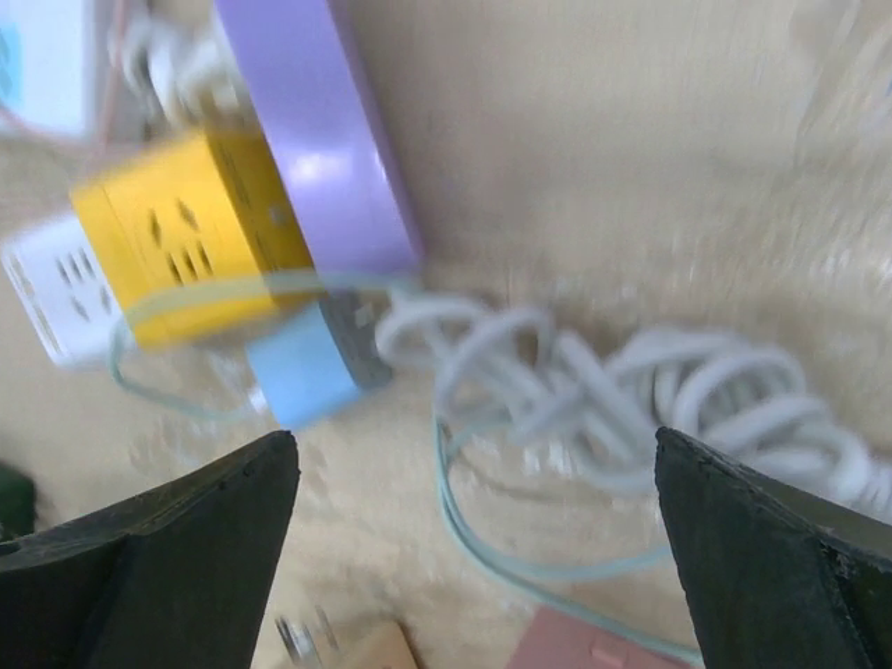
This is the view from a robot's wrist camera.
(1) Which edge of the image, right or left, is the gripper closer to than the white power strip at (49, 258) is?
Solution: Right.
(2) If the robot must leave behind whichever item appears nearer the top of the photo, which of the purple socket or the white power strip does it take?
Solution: The white power strip.
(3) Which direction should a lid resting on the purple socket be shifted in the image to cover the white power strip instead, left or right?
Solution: Left.
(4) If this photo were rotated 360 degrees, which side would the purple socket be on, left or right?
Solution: Left.
